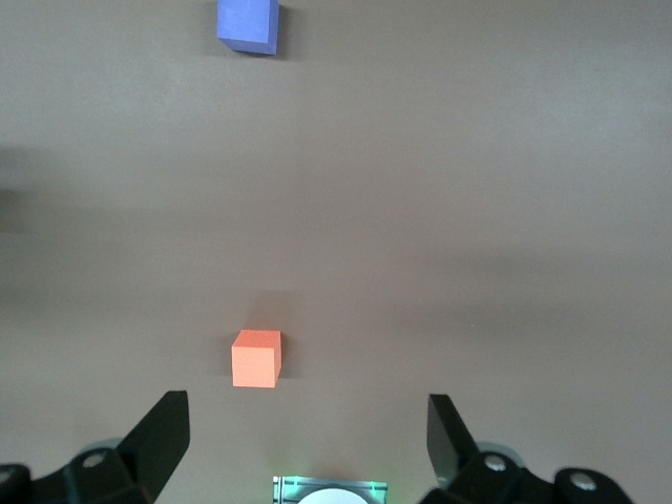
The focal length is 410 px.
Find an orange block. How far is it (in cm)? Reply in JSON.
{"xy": [255, 351], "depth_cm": 57.3}
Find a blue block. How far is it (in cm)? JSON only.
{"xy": [246, 21], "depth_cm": 46.6}
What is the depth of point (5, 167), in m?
0.566
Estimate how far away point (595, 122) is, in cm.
54.5
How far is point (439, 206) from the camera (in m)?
0.575
